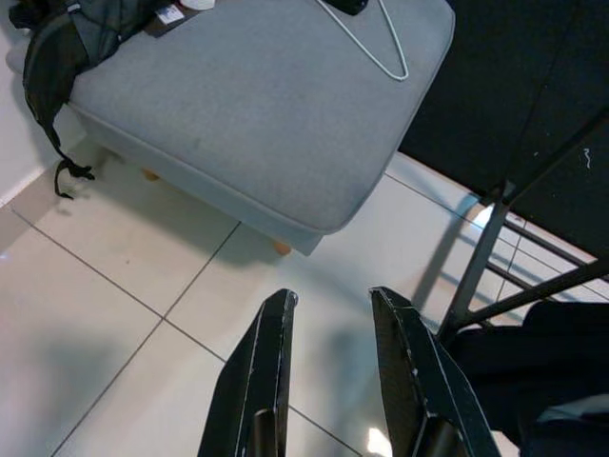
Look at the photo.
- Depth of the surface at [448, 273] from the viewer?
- The depth of the surface at [448, 273] is 87.5 cm.
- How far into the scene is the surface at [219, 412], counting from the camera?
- The depth of the surface at [219, 412] is 6.9 cm.
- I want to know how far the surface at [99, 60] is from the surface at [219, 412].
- The distance from the surface at [99, 60] to the surface at [219, 412] is 60.6 cm.
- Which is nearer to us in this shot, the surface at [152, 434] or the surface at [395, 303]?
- Of the two, the surface at [152, 434] and the surface at [395, 303], the one nearest the camera is the surface at [395, 303].
